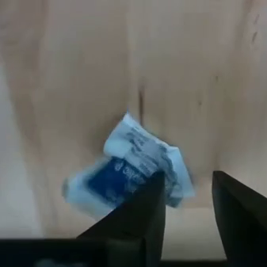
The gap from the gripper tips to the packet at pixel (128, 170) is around 29 mm.
